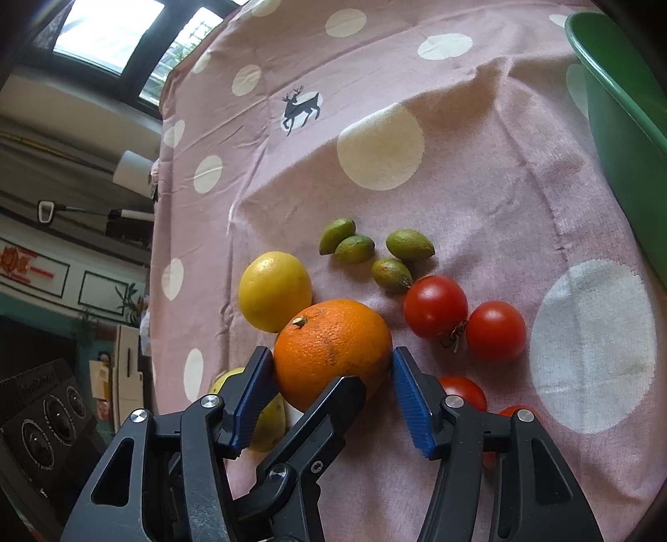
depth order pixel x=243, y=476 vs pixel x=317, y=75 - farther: Pixel x=317, y=75
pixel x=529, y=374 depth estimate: 9 centimetres
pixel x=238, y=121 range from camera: 34 centimetres
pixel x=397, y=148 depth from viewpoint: 16 centimetres
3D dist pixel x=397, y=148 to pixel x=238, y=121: 33 centimetres
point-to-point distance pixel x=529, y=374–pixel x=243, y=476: 21 centimetres
